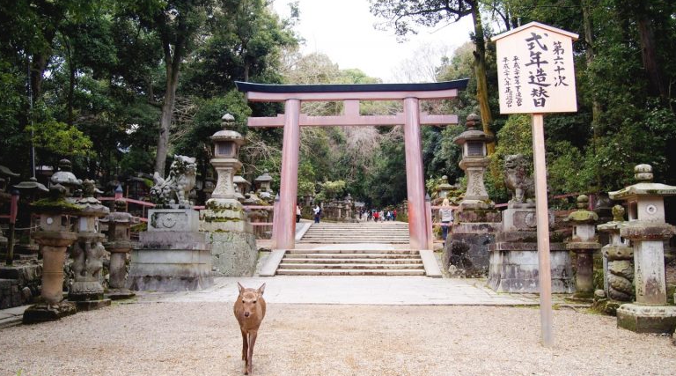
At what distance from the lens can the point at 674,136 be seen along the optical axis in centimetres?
906

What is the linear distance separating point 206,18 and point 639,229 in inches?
694

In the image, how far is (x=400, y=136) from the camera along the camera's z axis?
1180 inches

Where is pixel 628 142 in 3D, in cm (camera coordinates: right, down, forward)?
(557, -88, 888)

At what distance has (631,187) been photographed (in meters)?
4.70

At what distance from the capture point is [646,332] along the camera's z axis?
454 centimetres

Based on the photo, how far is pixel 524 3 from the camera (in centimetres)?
1242

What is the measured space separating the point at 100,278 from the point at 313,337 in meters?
4.45

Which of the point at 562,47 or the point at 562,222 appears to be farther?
the point at 562,222

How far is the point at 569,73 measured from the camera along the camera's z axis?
432cm

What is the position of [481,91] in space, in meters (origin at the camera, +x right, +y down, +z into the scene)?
(5.57, -3.75, 17.93)

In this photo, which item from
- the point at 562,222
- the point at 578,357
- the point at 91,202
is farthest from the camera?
the point at 562,222

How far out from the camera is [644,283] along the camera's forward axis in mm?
4609

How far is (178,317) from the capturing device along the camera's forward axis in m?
5.57

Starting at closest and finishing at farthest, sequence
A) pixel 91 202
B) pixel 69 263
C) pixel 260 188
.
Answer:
1. pixel 91 202
2. pixel 69 263
3. pixel 260 188

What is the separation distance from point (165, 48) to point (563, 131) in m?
15.2

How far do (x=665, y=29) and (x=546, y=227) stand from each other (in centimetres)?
891

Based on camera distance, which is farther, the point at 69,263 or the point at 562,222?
the point at 562,222

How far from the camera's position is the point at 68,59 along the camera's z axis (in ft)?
54.2

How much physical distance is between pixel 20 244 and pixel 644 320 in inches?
447

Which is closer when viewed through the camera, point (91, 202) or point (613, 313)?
point (613, 313)

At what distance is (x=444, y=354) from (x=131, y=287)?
244 inches

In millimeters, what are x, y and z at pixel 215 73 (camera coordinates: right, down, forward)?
(-5934, -5532, 22429)
